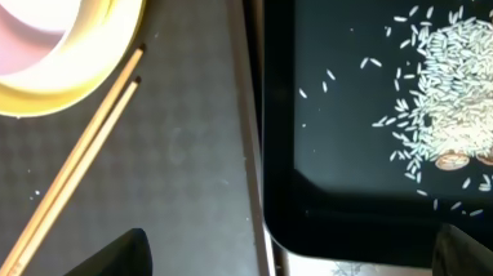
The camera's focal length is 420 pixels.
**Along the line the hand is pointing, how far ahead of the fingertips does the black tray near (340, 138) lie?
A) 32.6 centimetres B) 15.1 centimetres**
B)

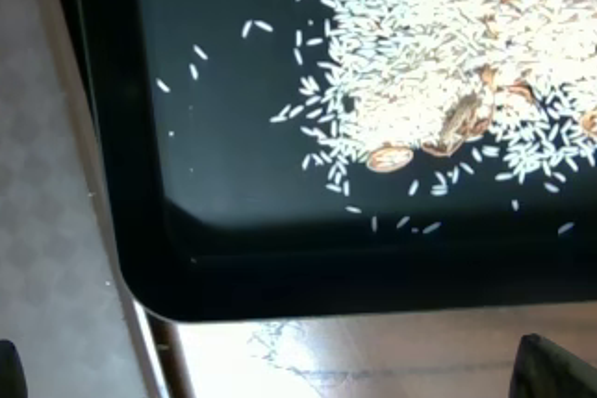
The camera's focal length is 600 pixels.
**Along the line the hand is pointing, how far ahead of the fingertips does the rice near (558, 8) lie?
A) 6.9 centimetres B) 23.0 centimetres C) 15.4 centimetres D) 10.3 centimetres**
C)

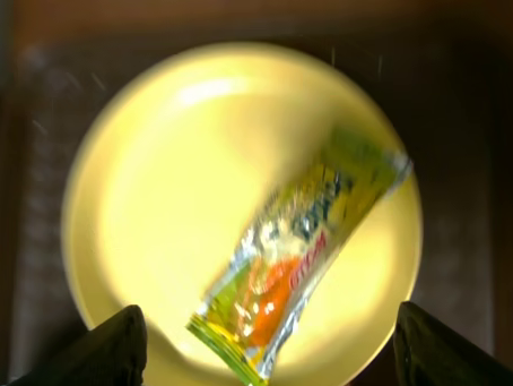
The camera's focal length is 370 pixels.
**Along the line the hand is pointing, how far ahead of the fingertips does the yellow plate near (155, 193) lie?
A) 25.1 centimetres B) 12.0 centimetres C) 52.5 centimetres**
B)

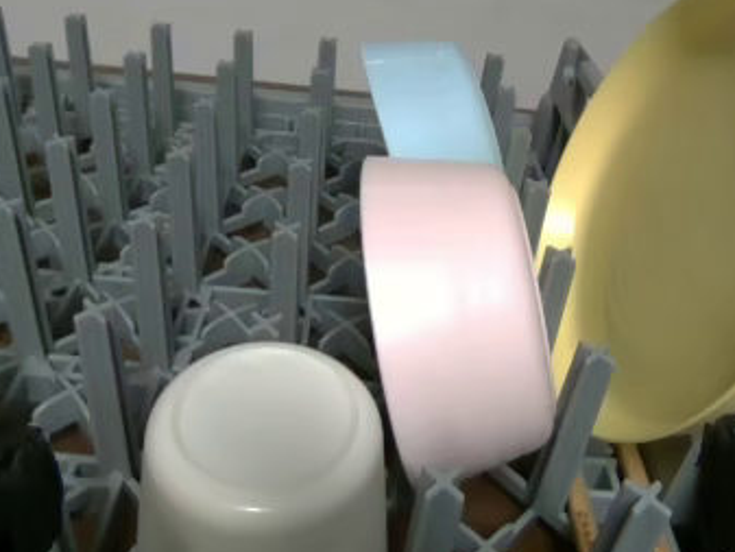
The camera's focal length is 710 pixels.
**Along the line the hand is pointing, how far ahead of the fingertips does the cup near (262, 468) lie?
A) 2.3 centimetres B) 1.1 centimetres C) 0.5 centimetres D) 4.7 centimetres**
D)

